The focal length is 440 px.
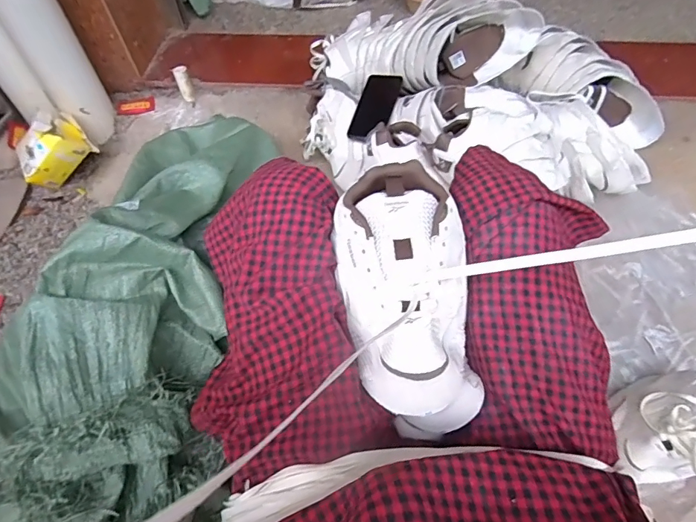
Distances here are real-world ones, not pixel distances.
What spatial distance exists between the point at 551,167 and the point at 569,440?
469 millimetres

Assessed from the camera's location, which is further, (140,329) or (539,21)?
(539,21)

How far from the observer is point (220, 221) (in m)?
0.480

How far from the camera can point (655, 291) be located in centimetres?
79.7

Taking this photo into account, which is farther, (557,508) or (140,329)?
(140,329)

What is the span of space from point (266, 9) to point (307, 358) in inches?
45.84

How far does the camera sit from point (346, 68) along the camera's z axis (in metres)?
0.899

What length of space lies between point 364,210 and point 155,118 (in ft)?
2.856

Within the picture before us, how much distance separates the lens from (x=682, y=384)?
65.2 cm

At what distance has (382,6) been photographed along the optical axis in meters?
1.199

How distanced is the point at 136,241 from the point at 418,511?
42.0cm

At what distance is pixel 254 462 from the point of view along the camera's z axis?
0.374 meters

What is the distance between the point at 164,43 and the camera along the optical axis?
3.714ft

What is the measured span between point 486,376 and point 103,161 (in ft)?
3.368

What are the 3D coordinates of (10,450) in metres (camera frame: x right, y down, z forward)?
(-0.306, 0.172, 0.395)

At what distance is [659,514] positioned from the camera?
2.160 ft

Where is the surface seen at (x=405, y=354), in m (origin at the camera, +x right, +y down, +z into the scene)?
(0.046, 0.076, 0.359)

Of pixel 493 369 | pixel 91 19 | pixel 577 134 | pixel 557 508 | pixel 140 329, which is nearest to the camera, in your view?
pixel 557 508

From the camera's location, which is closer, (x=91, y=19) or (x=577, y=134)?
(x=577, y=134)

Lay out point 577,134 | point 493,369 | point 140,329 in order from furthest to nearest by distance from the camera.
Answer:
point 577,134, point 140,329, point 493,369

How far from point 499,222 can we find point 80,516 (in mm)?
480

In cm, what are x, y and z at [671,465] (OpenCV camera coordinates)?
(47.2, 29.7, 65.1)

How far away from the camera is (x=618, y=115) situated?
0.914 metres
